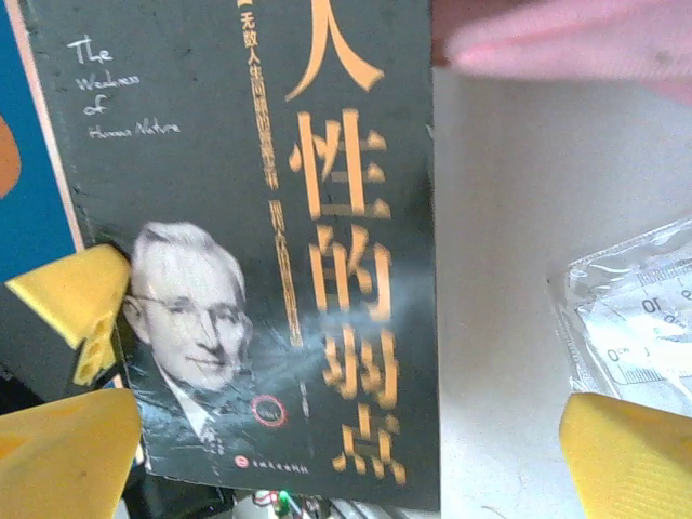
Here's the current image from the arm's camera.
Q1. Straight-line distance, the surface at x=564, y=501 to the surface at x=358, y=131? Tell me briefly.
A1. Roughly 17.9 cm.

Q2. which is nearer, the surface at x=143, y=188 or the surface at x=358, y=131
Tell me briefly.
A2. The surface at x=358, y=131.

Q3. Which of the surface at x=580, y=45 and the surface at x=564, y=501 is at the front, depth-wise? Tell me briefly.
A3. The surface at x=580, y=45, it seems.

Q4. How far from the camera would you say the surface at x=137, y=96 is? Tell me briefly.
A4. 14.8 cm, roughly.

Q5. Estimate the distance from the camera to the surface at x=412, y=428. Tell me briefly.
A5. Close to 15.7 cm.

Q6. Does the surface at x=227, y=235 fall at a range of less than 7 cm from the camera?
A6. No

